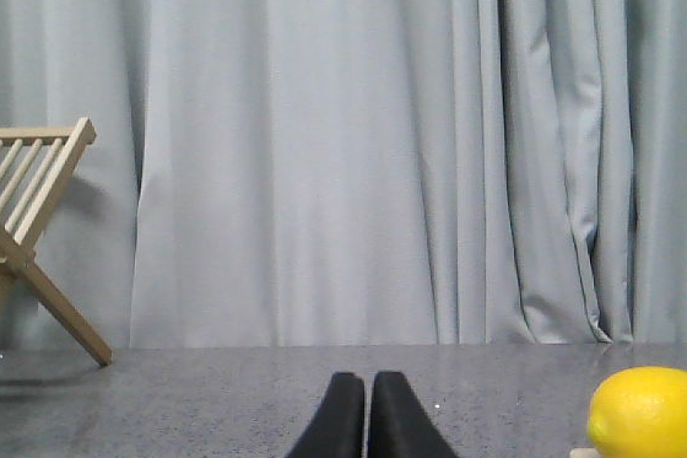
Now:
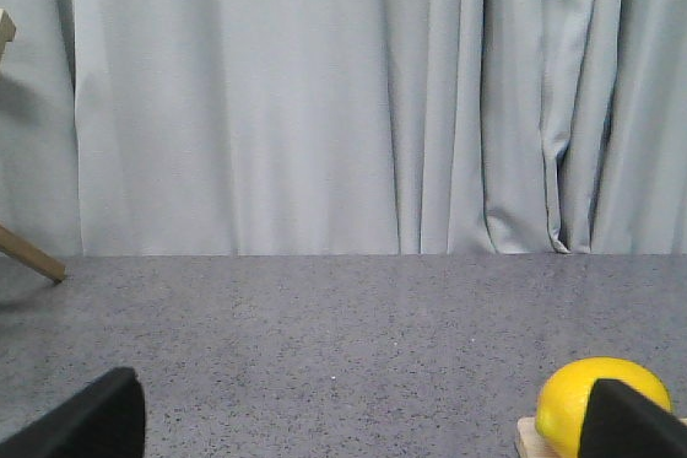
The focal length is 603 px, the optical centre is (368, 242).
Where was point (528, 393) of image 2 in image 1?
[579, 442]
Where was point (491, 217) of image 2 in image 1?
[528, 307]
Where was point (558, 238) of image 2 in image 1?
[598, 326]
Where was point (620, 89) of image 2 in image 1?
[640, 178]
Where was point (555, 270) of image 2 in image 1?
[599, 355]
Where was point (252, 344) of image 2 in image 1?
[290, 407]
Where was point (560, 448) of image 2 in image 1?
[616, 455]
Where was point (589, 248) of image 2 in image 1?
[632, 337]
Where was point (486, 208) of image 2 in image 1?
[522, 296]
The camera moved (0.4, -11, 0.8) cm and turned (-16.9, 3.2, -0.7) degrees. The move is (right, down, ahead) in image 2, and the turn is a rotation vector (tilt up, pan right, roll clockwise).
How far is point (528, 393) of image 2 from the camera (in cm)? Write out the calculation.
Match in image 1: (579, 442)
Lens distortion: small
With the camera's turn undone = (579, 442) rotated by (16.9, -3.2, 0.7) degrees = (531, 258)
Parallax in y = 258 - 393 = -135 px
Pixels from centre = 258 - 242 = 16 px
Depth = (focal length * move down - pixels from centre * move ahead) / parallax = (603 * (-11) - 16 * 0.8) / (-135) = (-6633 - 12.8) / (-135) = -6645.8 / (-135) = 49.2 cm
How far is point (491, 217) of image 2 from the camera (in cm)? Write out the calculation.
Match in image 1: (528, 307)
Lens distortion: small
With the camera's turn undone = (528, 307) rotated by (16.9, -3.2, 0.7) degrees = (494, 130)
Parallax in y = 130 - 217 = -87 px
Pixels from centre = 130 - 242 = -112 px
Depth = (focal length * move down - pixels from centre * move ahead) / parallax = (603 * (-11) - (-112) * 0.8) / (-87) = (-6633 - (-89.6)) / (-87) = -6543.4 / (-87) = 75.2 cm
